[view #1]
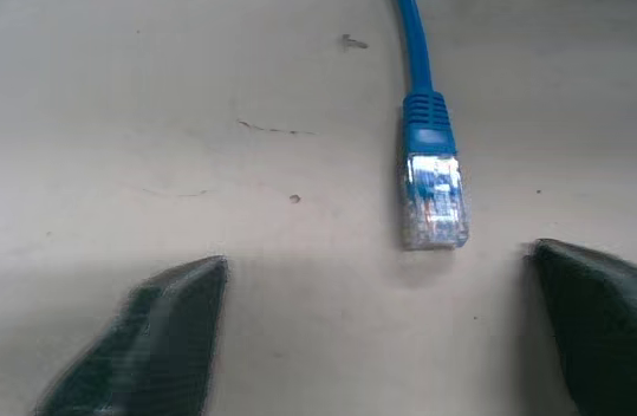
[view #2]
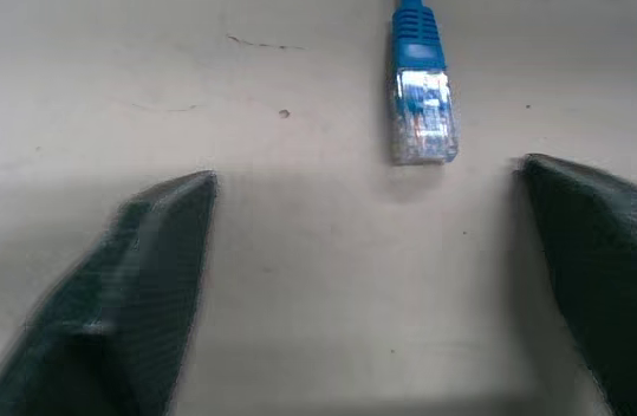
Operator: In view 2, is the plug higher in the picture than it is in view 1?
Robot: yes
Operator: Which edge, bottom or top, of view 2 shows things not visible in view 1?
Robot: bottom
